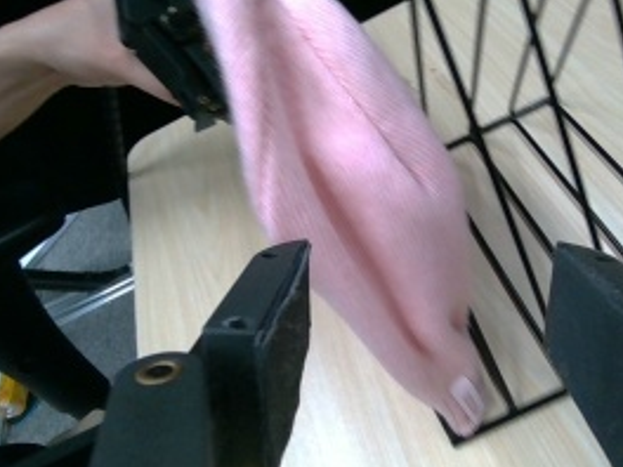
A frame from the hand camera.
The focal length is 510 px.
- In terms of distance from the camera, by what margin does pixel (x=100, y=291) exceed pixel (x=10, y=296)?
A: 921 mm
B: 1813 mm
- A: 921 mm
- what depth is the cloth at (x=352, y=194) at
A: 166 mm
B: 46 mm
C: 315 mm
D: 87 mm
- A: 166 mm
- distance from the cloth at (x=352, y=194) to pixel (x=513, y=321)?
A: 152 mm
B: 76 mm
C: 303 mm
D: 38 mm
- A: 152 mm
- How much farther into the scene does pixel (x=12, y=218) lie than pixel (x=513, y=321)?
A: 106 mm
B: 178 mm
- B: 178 mm
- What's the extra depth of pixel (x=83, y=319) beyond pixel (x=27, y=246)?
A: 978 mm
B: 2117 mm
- A: 978 mm
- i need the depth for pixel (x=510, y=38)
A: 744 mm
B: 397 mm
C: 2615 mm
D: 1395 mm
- B: 397 mm
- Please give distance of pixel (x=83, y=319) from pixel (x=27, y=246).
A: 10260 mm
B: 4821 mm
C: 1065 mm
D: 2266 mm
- C: 1065 mm
